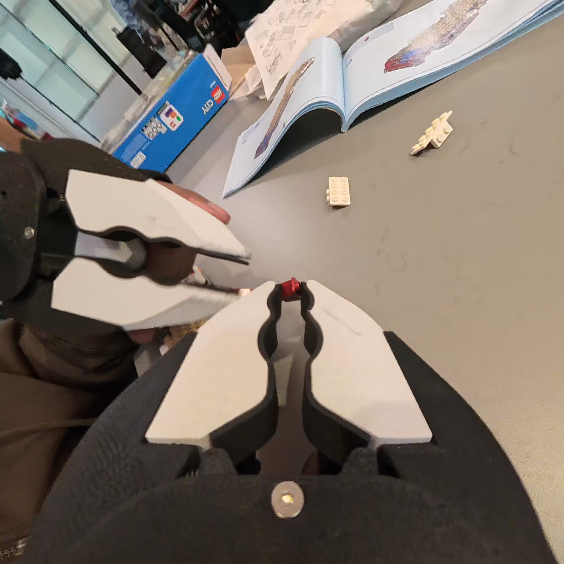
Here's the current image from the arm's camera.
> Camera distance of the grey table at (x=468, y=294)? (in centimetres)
14.3 cm
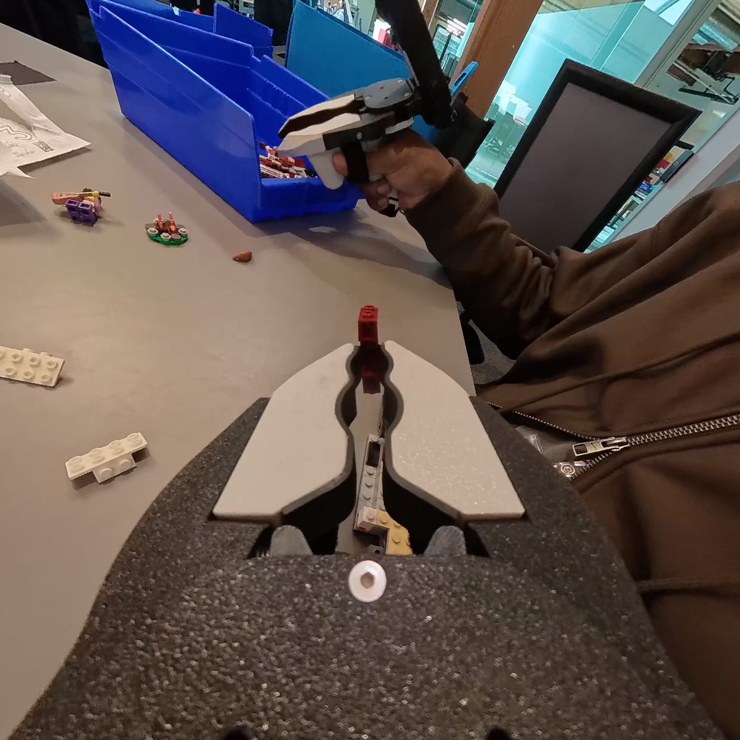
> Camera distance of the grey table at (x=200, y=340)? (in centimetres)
23.0 cm
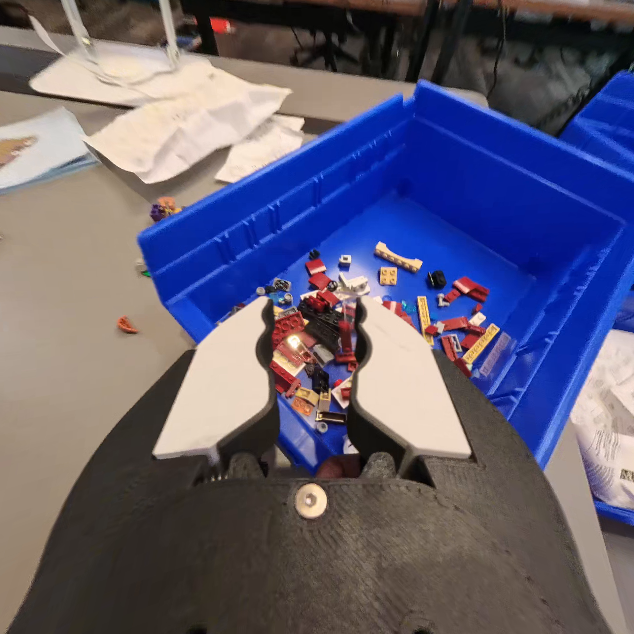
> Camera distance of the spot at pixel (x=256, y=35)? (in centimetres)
255.3 cm
